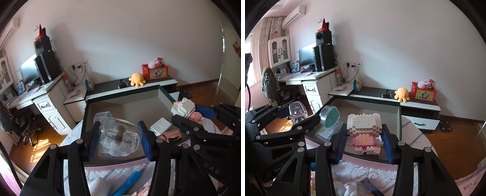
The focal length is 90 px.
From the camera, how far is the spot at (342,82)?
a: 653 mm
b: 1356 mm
b
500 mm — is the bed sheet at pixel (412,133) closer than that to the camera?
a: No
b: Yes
b
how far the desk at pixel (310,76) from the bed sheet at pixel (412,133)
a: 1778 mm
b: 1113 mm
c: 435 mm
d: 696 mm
b
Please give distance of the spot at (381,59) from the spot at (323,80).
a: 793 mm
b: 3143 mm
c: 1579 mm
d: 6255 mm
a
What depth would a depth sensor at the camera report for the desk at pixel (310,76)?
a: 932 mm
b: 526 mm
a
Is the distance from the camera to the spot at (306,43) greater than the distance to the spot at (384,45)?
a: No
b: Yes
b
